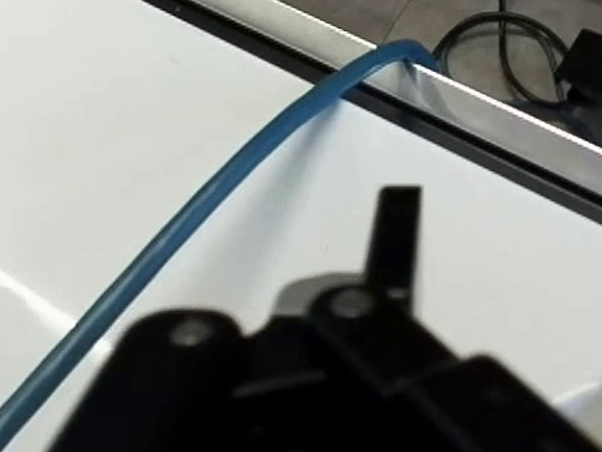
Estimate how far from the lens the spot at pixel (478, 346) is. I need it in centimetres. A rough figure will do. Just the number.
32
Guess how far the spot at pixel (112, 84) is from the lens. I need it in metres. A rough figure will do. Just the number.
0.39
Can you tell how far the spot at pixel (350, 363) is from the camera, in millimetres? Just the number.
111
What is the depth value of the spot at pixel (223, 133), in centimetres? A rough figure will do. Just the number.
37
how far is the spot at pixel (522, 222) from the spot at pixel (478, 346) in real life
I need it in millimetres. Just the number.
45
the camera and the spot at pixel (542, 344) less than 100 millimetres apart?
no
